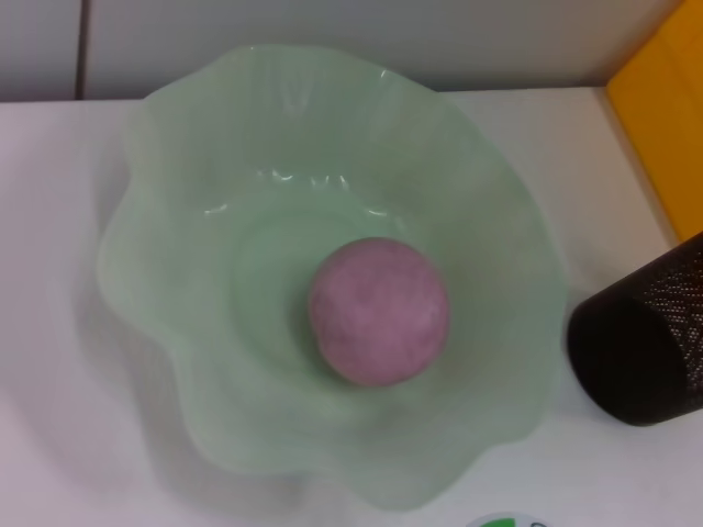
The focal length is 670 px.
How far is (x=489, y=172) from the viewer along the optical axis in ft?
1.148

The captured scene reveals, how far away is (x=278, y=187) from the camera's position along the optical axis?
0.352m

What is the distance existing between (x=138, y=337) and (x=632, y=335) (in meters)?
0.239

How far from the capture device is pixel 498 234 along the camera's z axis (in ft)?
1.123

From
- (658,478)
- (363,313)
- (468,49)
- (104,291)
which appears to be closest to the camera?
(104,291)

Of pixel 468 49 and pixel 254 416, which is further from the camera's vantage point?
pixel 468 49

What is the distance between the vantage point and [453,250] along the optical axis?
356 mm

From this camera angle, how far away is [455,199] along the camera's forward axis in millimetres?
356

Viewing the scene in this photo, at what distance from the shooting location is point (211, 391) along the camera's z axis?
0.862 ft

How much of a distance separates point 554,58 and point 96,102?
0.989 ft

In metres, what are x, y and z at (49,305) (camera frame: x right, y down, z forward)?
(-0.125, 0.017, 0.287)

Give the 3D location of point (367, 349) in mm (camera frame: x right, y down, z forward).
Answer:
(10, 35, 282)

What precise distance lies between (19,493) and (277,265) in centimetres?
14.7

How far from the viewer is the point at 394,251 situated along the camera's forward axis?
0.294 meters

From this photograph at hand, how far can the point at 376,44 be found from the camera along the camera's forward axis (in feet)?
1.281

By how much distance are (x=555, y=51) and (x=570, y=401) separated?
237 millimetres

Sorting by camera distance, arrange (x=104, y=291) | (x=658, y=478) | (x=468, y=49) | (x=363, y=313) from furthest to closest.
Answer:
(x=468, y=49), (x=658, y=478), (x=363, y=313), (x=104, y=291)

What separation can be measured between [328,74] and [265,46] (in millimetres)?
35

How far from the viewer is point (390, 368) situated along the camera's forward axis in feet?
0.940

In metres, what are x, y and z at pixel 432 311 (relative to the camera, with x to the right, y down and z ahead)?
(0.038, 0.019, 0.285)

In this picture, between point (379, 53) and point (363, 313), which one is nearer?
point (363, 313)
